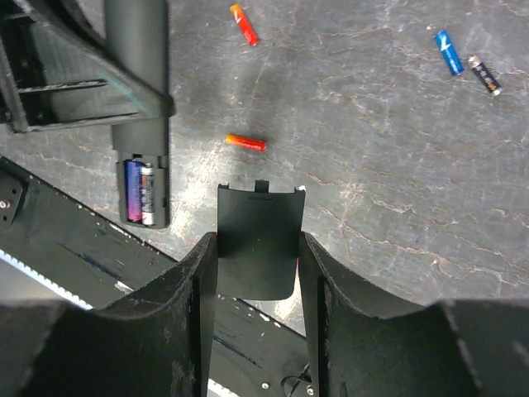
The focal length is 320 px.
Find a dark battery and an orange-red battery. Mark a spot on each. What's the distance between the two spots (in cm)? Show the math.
Dark battery: pixel (482, 75), depth ~ 29.2 cm
Orange-red battery: pixel (246, 142), depth ~ 33.9 cm
Offset across the image ~ 22.4 cm
Depth offset = 33.9 - 29.2 = 4.7 cm
Straight-line distance = sqrt(offset across the image**2 + depth offset**2) = sqrt(22.4**2 + 4.7**2) = 22.9 cm
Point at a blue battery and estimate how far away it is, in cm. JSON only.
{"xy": [447, 51], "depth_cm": 29.3}
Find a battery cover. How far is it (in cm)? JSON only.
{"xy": [255, 215], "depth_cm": 14.2}
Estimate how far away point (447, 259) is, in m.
0.33
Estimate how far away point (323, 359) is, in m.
0.08
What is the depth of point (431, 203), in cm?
32.6
